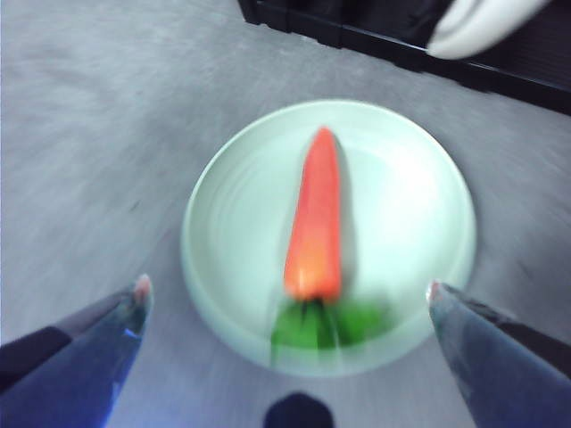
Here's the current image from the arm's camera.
Question: Which side should I shove the plate at x=401, y=205 from, right or left, so it slides out of the frame across the closer side edge? Answer in JSON.
Answer: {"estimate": "left"}

Question: Would you be wrong to say the plate at x=401, y=205 is in neither the centre nor the left of the picture? Answer in JSON.
Answer: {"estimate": "no"}

